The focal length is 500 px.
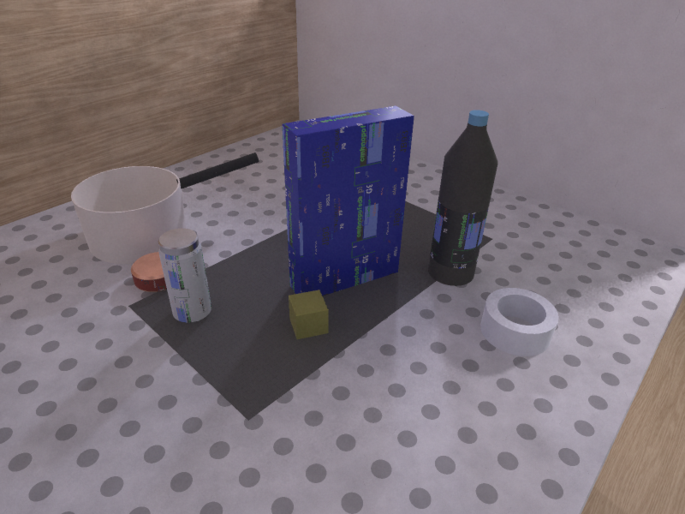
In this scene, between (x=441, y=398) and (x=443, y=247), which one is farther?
(x=443, y=247)

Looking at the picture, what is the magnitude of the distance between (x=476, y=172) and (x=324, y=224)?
0.258 meters

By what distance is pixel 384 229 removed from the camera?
0.886 meters

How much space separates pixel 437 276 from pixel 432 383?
0.251 metres

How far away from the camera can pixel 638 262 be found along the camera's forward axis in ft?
3.312

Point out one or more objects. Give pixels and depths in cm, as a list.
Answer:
- bottle [463,204]: 83.6 cm
- can [149,273]: 88.6 cm
- pot [133,193]: 109.1 cm

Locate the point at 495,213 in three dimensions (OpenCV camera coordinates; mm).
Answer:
(354, -100, 1161)

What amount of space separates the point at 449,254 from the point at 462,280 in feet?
0.215

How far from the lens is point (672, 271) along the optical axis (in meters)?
0.987

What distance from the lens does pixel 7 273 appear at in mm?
936

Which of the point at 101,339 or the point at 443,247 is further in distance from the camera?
the point at 443,247

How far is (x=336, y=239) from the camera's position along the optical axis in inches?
33.23

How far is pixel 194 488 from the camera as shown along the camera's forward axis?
59.9cm

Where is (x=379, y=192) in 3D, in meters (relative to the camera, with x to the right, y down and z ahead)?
(0.062, -0.108, 0.836)

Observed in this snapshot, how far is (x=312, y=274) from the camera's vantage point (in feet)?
2.823

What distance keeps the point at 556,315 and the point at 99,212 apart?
2.634 feet

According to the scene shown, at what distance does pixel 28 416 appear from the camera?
677 millimetres

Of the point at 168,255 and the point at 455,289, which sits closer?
the point at 168,255
